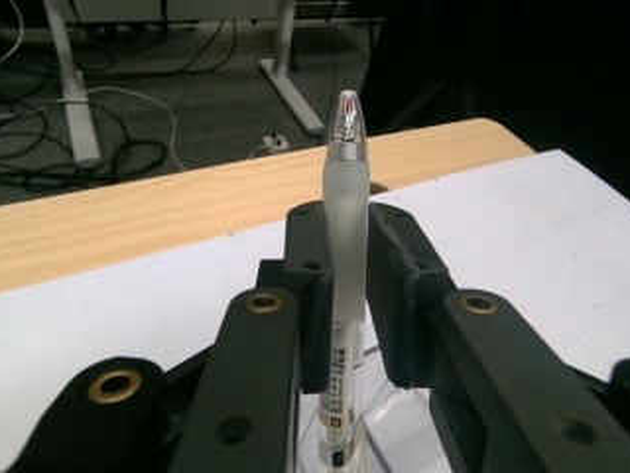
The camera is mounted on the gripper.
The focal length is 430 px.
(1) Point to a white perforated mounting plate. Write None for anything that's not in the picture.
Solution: None
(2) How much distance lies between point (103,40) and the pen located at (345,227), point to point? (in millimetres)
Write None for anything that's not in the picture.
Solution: 2013
